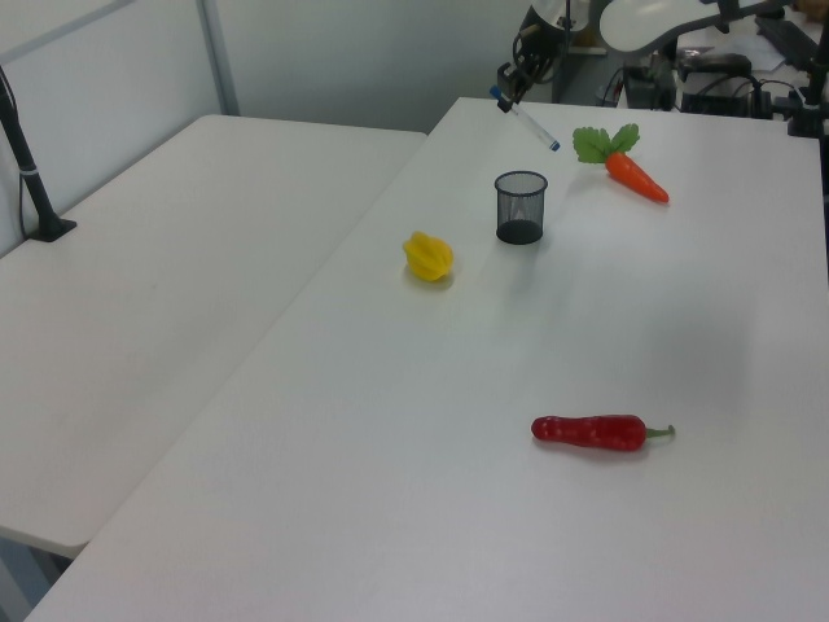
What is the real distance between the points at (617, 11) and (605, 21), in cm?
1.9
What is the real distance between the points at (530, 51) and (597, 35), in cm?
16.2
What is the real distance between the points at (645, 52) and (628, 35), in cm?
3.6
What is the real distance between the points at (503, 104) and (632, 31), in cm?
31.4
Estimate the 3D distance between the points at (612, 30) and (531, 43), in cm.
18.5
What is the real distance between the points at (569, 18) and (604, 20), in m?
0.12
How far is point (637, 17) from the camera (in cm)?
91.8
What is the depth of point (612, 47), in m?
0.96
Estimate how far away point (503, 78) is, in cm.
115.1
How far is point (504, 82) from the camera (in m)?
1.15
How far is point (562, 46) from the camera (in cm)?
110.2
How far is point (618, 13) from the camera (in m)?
0.93
